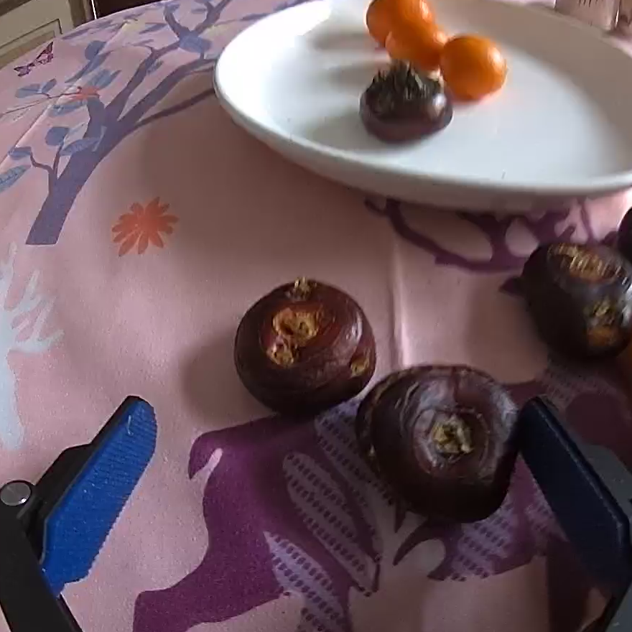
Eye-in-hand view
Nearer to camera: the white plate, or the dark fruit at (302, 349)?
the dark fruit
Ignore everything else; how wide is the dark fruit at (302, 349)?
The dark fruit at (302, 349): about 3.9 cm.
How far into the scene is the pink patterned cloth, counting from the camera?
Roughly 17.7 cm.
